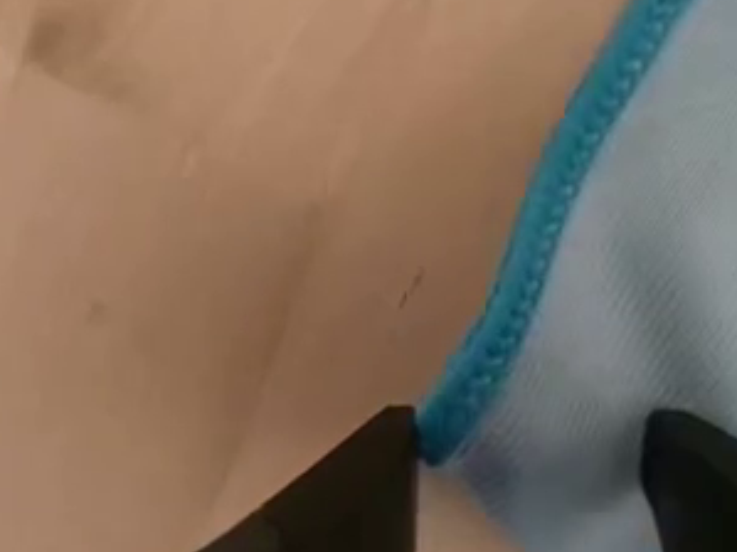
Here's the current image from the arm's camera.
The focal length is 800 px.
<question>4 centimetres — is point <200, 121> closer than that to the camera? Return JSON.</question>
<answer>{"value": false}</answer>
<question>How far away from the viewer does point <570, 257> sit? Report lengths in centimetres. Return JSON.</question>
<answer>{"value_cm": 10.2}</answer>
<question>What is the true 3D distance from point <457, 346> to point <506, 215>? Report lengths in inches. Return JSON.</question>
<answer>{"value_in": 0.7}</answer>
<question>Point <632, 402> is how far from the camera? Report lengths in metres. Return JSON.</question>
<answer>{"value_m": 0.103}</answer>
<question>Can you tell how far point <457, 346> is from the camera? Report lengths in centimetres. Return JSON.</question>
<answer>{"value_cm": 10.6}</answer>
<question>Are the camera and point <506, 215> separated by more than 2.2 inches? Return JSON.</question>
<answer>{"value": true}</answer>
